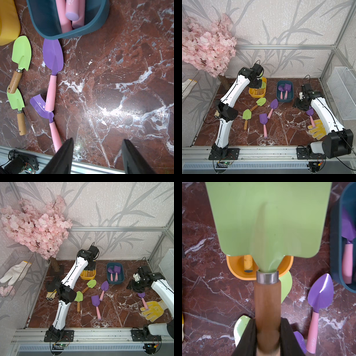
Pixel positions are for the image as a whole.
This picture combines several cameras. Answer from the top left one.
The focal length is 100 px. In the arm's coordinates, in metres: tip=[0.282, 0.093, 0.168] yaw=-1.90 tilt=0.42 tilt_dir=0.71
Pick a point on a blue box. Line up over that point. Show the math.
Blue box: at (45, 22)
Going straight down, the gripper lands at: (121, 92)
Gap right in the picture ≈ -0.174 m
Gap up in the picture ≈ 0.149 m
Picture right, in the arm's axes = (cos(yaw), sin(yaw)) = (cos(-1.90), sin(-1.90)) = (-0.323, -0.946)
Picture up, in the arm's axes = (-sin(yaw), cos(yaw)) = (0.946, -0.323)
Move = gap right × picture right + gap up × picture up = -0.174 × (-0.323, -0.946) + 0.149 × (0.946, -0.323) = (0.197, 0.116) m
New position = tip + move = (0.282, 0.093) + (0.197, 0.116) = (0.479, 0.209) m
Length of the move = √(0.197² + 0.116²) = 0.229 m
Lined up before moving (within 0.02 m)? 0.229 ≥ 0.02, so no
